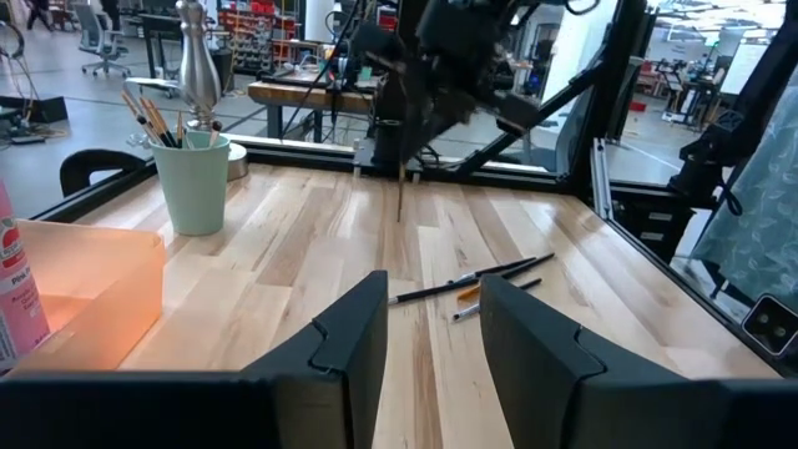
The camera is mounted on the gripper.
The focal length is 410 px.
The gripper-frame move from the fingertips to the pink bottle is 25.6 cm left, 8.8 cm down and 12.7 cm forward.
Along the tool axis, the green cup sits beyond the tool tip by 33.4 cm.
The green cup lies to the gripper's left.
